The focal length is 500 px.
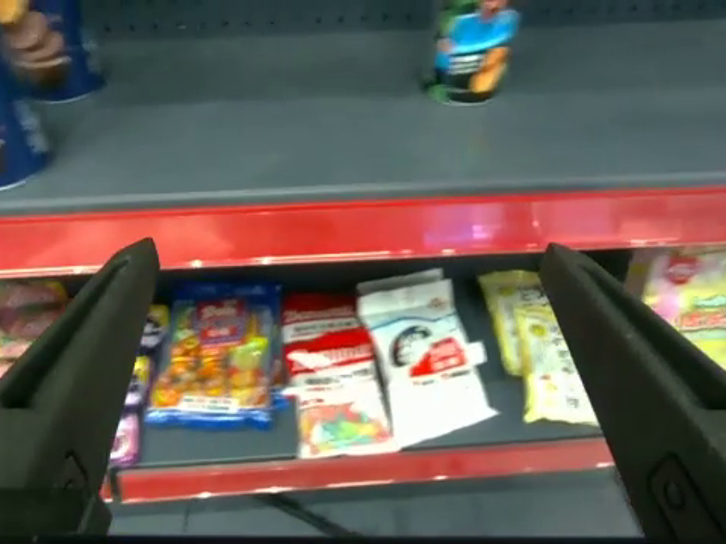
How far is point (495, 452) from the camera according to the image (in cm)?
66.3

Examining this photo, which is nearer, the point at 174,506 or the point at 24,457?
the point at 24,457

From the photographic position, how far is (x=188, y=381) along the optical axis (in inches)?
25.27

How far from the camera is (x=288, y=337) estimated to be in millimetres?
713

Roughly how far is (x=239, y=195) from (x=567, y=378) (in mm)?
559

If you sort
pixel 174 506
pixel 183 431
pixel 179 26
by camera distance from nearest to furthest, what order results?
pixel 179 26
pixel 183 431
pixel 174 506

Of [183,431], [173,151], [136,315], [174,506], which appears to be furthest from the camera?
[174,506]

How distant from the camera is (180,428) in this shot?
24.49 inches

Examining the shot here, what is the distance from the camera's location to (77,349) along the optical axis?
8.5cm

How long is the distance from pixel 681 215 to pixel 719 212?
0.027 m

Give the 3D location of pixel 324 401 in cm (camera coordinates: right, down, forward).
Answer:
(-5.2, 17.0, 64.7)

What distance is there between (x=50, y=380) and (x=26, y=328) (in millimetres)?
767

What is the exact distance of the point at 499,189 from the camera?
346 millimetres

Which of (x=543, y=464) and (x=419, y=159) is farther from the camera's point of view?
(x=543, y=464)

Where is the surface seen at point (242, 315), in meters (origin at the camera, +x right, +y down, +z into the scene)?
(-0.179, 0.064, 0.722)

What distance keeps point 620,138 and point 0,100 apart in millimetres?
434

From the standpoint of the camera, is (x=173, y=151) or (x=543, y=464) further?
(x=543, y=464)

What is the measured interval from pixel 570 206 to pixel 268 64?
308mm

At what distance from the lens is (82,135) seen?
374 mm

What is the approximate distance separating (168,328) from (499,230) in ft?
1.740

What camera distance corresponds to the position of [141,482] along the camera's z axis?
1.956 ft

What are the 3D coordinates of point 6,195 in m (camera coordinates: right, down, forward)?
(-0.239, -0.051, 0.311)

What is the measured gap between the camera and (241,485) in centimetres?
62.2
